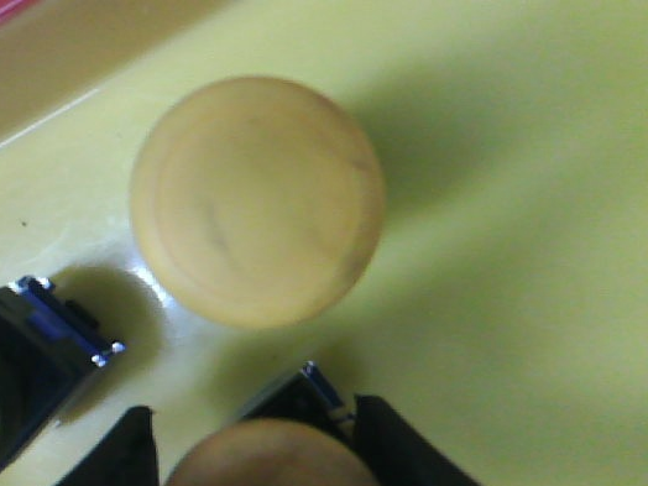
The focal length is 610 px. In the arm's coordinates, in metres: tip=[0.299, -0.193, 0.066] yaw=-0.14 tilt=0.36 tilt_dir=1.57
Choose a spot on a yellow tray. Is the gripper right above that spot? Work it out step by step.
Yellow tray: at (496, 315)
Going straight down, the gripper lands at: (265, 449)
Error right in the image ≈ 0.061 m
Error up in the image ≈ 0.021 m
Image right, in the arm's axes = (cos(yaw), sin(yaw)) = (cos(-0.14), sin(-0.14)) = (0.990, -0.140)
Image up, in the arm's axes = (-sin(yaw), cos(yaw)) = (0.140, 0.990)
Move = error right · image right + error up · image up = 0.061 · (0.990, -0.140) + 0.021 · (0.140, 0.990) = (0.063, 0.012) m
Goal = tip + move = (0.299, -0.193) + (0.063, 0.012) = (0.362, -0.181) m
Length of the move = √(0.063² + 0.012²) = 0.064 m
Lined up (within 0.02 m)? 0.064 ≥ 0.02, so no
